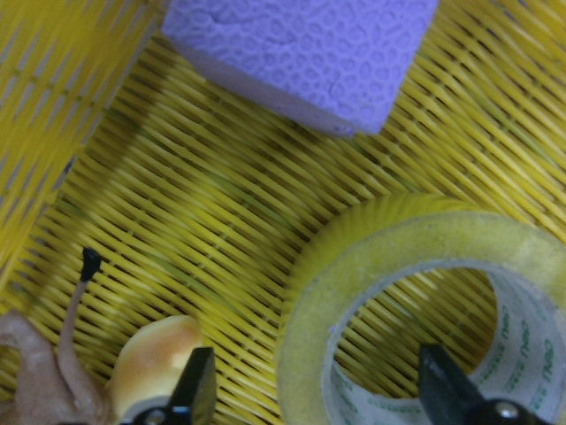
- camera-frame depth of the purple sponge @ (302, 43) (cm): 10
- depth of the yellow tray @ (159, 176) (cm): 17
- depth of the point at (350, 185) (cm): 17
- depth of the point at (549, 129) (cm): 17
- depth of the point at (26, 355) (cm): 14
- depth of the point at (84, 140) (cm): 17
